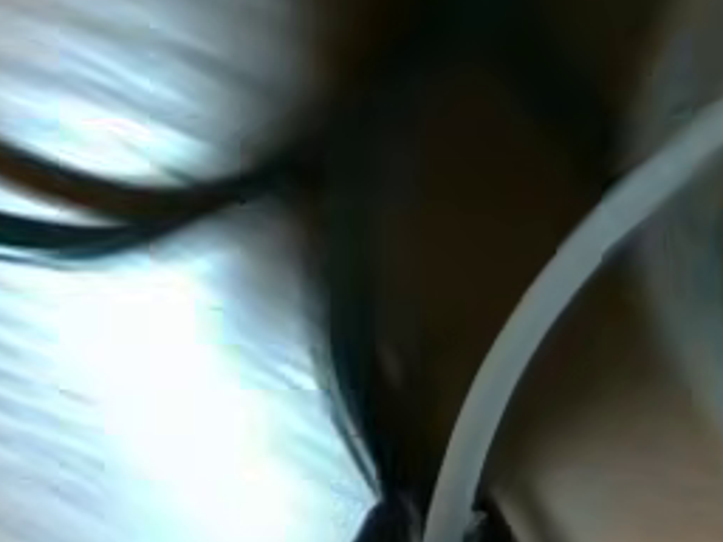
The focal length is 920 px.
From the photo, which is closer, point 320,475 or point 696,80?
point 696,80

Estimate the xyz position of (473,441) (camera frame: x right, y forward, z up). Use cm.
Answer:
(1.2, 9.8, -1.8)

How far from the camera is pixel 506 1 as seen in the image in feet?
0.26

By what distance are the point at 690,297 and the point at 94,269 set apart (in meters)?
0.06

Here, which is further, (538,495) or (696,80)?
(538,495)

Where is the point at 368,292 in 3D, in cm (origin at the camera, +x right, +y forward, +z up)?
(0.1, 9.2, -0.2)

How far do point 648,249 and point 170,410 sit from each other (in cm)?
5.3

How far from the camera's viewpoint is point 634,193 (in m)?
0.09

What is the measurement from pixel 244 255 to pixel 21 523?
4.5 cm

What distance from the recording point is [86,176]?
0.09 m

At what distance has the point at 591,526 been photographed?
4.10 inches

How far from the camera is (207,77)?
0.08 metres

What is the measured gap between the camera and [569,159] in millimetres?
85

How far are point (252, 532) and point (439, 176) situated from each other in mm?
48

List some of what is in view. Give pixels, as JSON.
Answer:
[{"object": "white cord", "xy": [701, 153]}]

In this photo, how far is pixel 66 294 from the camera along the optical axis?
0.310 feet

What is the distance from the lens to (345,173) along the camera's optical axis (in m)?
0.09
